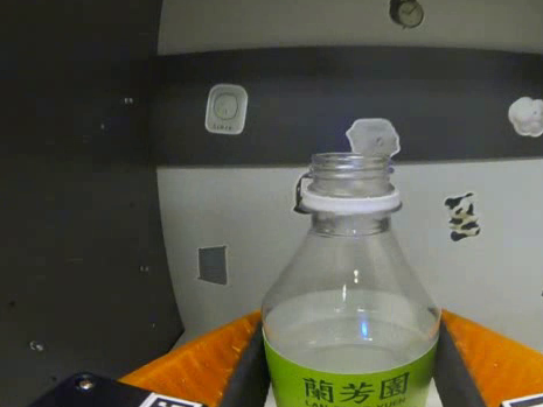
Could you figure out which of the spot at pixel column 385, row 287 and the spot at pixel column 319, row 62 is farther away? The spot at pixel column 319, row 62
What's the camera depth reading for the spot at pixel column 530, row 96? About 25.9 centimeters
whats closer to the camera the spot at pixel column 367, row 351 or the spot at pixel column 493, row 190 The spot at pixel column 367, row 351
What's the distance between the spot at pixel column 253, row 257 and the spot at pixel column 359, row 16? About 25.2 centimeters
